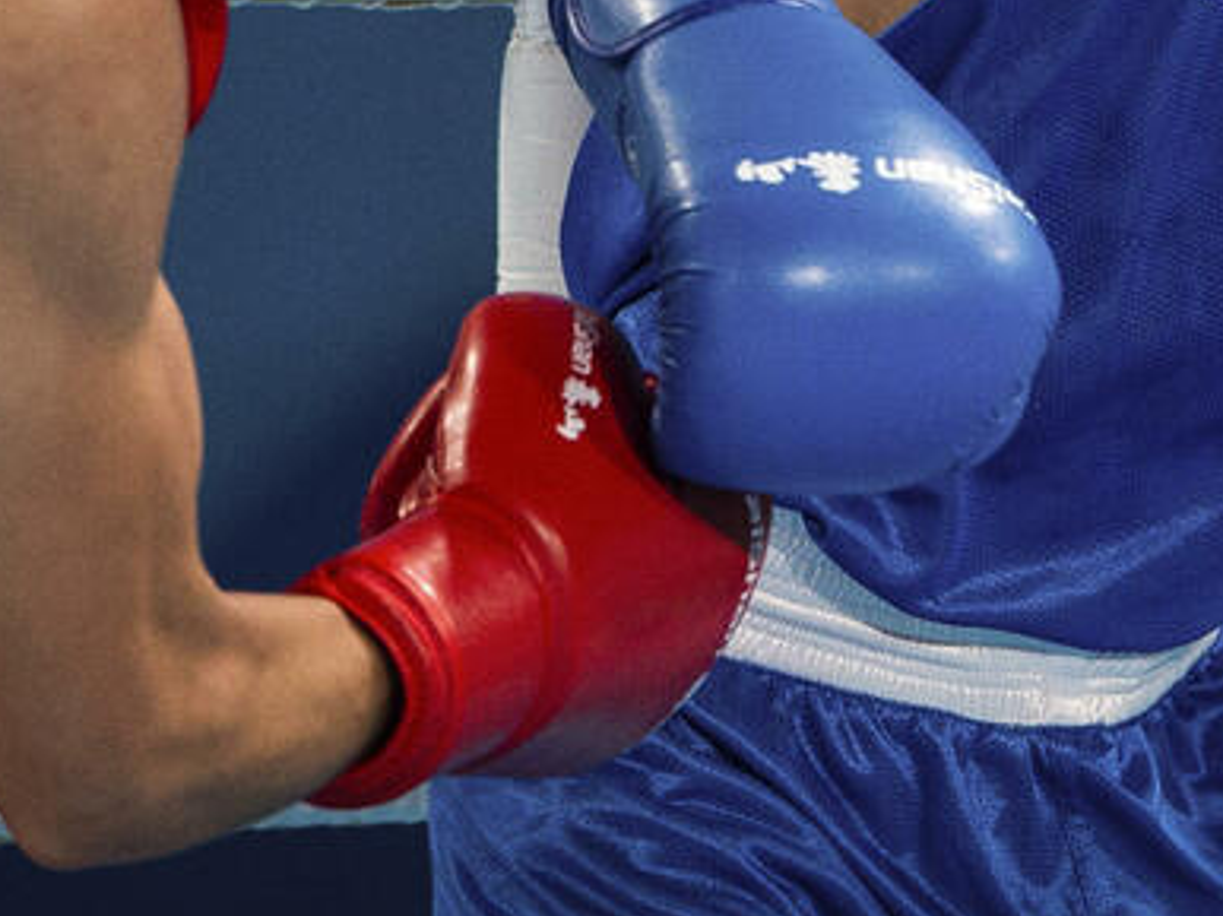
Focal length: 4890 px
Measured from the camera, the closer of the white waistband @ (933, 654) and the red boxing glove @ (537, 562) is the red boxing glove.
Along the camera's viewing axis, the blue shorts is seven feet out.
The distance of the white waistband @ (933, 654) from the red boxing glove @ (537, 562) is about one foot.
